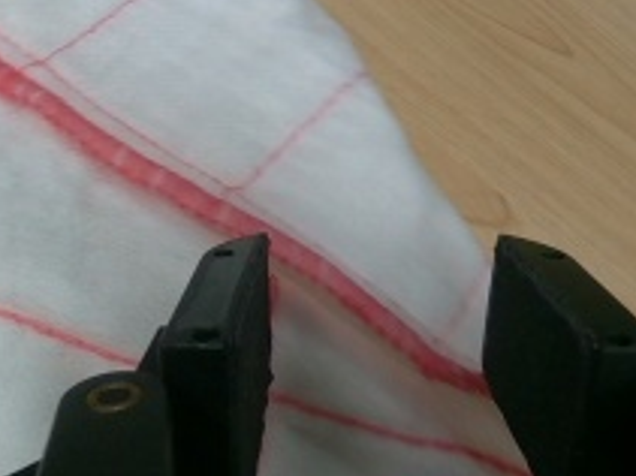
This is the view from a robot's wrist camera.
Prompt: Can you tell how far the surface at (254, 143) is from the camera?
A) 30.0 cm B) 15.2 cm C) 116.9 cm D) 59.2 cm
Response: B) 15.2 cm

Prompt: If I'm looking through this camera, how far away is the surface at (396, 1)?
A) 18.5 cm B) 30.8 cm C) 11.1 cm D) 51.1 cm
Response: A) 18.5 cm

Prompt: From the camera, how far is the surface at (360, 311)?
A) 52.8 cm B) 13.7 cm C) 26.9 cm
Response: B) 13.7 cm

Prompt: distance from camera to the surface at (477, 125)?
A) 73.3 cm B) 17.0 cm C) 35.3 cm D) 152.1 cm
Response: B) 17.0 cm

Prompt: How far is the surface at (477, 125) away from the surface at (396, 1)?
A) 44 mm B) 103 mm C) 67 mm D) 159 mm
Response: A) 44 mm

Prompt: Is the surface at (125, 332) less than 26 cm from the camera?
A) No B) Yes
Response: B) Yes

